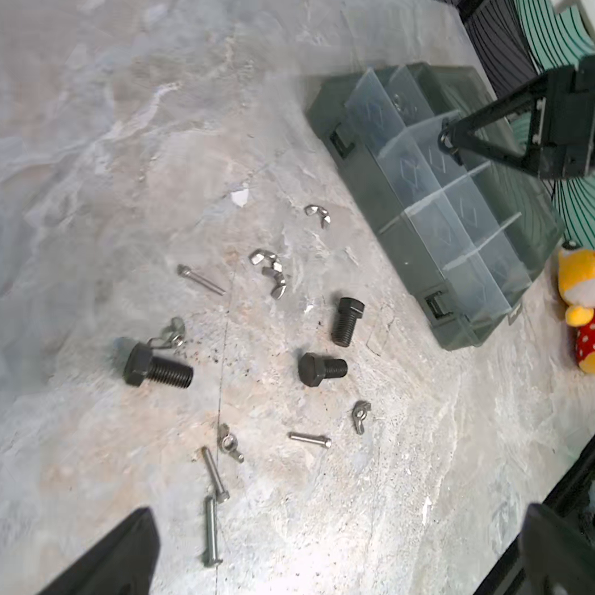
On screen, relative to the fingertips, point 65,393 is higher.
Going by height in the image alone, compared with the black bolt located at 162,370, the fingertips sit lower.
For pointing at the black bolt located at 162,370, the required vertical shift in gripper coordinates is down.
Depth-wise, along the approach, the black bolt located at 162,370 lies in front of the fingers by 15 cm.
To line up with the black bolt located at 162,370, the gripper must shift left.
